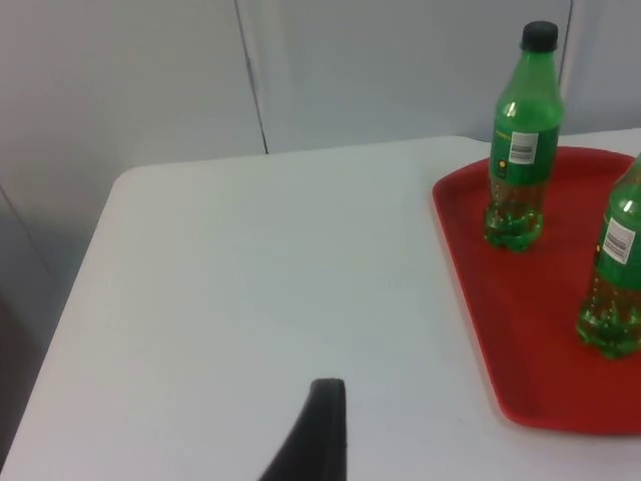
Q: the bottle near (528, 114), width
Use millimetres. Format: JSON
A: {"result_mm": 57}
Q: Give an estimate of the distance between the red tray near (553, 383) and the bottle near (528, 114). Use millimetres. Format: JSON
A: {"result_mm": 240}
